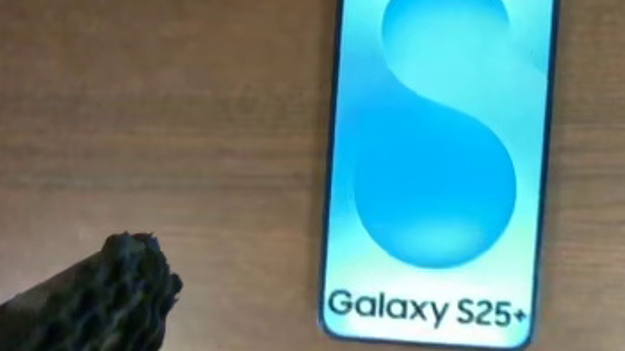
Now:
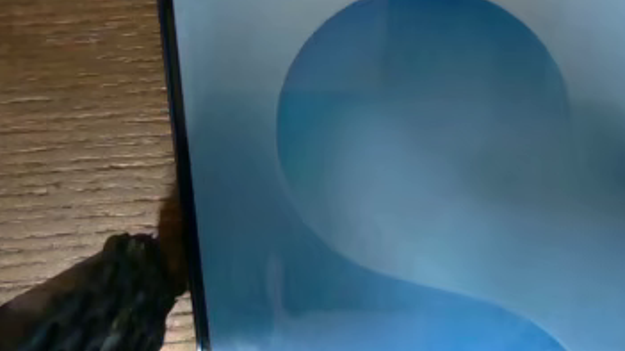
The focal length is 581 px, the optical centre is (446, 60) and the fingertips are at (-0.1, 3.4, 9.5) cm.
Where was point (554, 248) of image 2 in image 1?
[495, 87]
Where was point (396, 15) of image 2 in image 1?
out of view
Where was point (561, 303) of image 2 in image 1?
[496, 113]
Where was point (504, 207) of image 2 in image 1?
[476, 65]
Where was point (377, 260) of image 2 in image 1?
[417, 87]
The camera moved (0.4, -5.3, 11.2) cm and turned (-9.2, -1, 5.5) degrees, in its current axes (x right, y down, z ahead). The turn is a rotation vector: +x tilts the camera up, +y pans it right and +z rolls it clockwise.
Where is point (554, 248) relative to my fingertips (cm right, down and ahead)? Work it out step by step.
Same point in image 1: (495, 87)
Lens distortion: small
With the camera's turn undone = (495, 87) rotated by (9.2, 1, -5.5) degrees = (503, -12)
Parallax in y = -12 - 248 = -260 px
Pixels from centre = -12 - 60 = -72 px
Depth = (focal length * move down - pixels from centre * move ahead) / parallax = (581 * (-5.3) - (-72) * 11.2) / (-260) = (-3079.3 - (-806.4)) / (-260) = -2272.9 / (-260) = 8.7 cm
Right of the camera = (x - centre x) * depth / focal length = (554 - 446) * 8.7 / 581 = 1.6 cm
Down from the camera = (y - centre y) * depth / focal length = (248 - 60) * 8.7 / 581 = 2.8 cm
From the fingertips = (right, down, depth) - fingertips = (1.6, 2.8, 8.7) - (-0.1, 3.4, 9.5) = (1.7, -0.6, -0.8) cm
Is that point where the fingertips would close? yes
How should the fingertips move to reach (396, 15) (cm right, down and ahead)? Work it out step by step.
Same point in image 1: out of view, so can't triangulate
Depth by eye ~ 8.3 cm
Right of the camera = (x - centre x) * depth / focal length = (396 - 446) * 8.3 / 581 = -0.7 cm
Down from the camera = (y - centre y) * depth / focal length = (15 - 60) * 8.3 / 581 = -0.6 cm
From the fingertips = (right, down, depth) - fingertips = (-0.7, -0.6, 8.3) - (-0.1, 3.4, 9.5) = (-0.6, -4.0, -1.2) cm
Is that point where the fingertips would close? no
